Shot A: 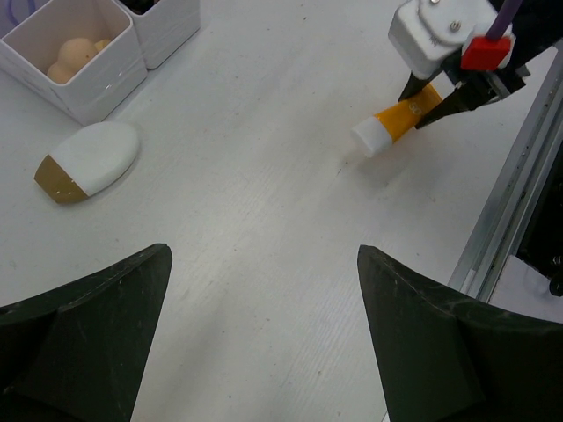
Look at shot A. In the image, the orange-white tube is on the right.
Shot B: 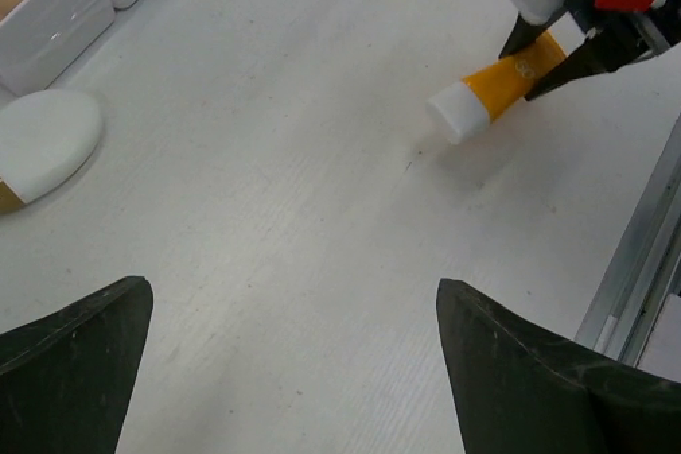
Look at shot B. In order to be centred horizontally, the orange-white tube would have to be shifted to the left.
